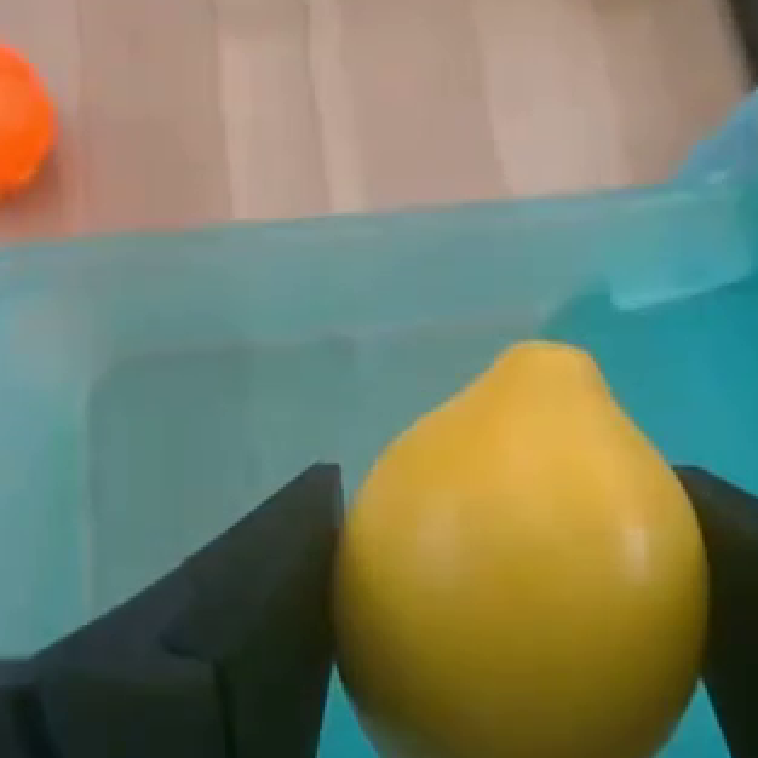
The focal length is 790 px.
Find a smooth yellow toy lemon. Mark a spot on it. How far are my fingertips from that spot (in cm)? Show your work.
Where the fingertips would meet: at (490, 509), depth: about 10.9 cm
Smooth yellow toy lemon: at (521, 563), depth: about 7.9 cm
Forward = object depth - fingertip depth = 7.9 - 10.9 = -3.0 cm
Right of the fingertips: about 0.0 cm
Down from the fingertips: about 0.0 cm
Distance = sqrt(forward^2 + right^2 + down^2) = sqrt((-3.0)^2 + 0.0^2 + 0.0^2) = 3.0 cm
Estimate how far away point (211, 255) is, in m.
0.199
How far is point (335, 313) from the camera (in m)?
0.246
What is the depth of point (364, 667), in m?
0.087
